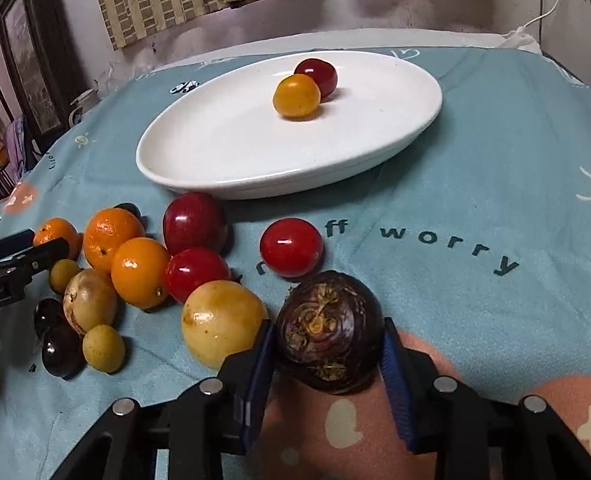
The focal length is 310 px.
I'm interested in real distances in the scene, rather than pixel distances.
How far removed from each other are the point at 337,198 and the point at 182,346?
0.388 feet

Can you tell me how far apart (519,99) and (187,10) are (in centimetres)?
107.3

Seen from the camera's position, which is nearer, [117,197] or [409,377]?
[409,377]

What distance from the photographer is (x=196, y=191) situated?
0.166 metres

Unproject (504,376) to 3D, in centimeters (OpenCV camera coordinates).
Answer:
(7.8, 5.2, 8.9)

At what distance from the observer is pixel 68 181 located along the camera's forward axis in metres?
0.315

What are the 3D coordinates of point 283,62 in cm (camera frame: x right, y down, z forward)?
(-1.9, -20.8, 31.8)

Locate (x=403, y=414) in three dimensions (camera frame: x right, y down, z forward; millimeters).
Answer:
(28, 47, 70)

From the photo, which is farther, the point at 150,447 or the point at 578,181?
the point at 578,181

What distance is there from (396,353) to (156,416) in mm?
75

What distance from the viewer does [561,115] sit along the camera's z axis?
0.171m

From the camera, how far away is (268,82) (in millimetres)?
317

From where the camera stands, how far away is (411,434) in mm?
60

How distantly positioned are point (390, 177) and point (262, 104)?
18.0 cm

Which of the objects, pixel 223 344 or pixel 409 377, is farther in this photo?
pixel 223 344

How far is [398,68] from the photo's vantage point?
252 mm

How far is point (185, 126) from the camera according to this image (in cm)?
28.4

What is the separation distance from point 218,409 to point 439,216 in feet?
0.459

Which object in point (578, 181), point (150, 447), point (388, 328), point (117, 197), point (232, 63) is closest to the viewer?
point (150, 447)

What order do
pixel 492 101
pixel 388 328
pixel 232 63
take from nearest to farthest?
pixel 388 328
pixel 492 101
pixel 232 63

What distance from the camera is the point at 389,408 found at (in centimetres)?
9.7

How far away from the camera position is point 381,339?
0.103 meters

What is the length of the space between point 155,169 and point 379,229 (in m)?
0.166
